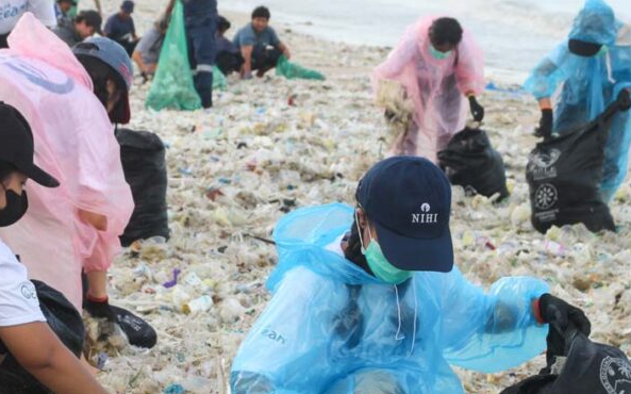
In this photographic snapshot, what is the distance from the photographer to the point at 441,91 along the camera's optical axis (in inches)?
311

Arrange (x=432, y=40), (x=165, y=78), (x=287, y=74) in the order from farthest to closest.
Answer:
(x=287, y=74) → (x=165, y=78) → (x=432, y=40)

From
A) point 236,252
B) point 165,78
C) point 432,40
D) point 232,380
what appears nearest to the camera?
point 232,380

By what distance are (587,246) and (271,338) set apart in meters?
3.91

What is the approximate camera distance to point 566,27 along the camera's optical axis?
30134 millimetres

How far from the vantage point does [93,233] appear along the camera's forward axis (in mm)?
4440

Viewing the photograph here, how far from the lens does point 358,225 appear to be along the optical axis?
10.6 feet

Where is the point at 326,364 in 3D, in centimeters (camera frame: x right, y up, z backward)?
(3, -46, -313)

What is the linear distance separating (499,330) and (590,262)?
2.99 m

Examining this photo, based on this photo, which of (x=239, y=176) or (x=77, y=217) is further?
(x=239, y=176)

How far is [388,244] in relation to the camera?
3.08 meters

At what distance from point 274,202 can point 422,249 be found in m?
4.23

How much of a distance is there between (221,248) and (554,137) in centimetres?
215

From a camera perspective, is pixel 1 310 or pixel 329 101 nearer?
pixel 1 310

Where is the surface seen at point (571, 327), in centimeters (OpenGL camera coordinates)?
(72, -36, -321)

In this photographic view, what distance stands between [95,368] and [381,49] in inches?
618

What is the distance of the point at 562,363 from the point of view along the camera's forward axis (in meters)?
3.12

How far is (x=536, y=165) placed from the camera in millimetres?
6994

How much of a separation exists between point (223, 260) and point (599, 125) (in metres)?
2.37

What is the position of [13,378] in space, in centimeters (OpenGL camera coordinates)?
(-96, -57, -356)

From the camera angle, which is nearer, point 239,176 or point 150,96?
point 239,176

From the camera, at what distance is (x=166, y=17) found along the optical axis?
12191 millimetres

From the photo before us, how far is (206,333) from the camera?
5.00 metres
